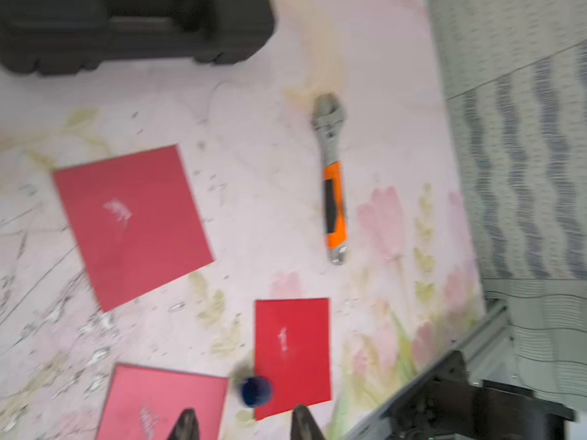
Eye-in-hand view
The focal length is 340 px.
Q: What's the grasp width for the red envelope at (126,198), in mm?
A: 105 millimeters
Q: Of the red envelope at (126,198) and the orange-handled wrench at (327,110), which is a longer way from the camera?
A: the orange-handled wrench
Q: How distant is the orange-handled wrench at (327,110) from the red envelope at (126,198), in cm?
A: 27.2 centimeters
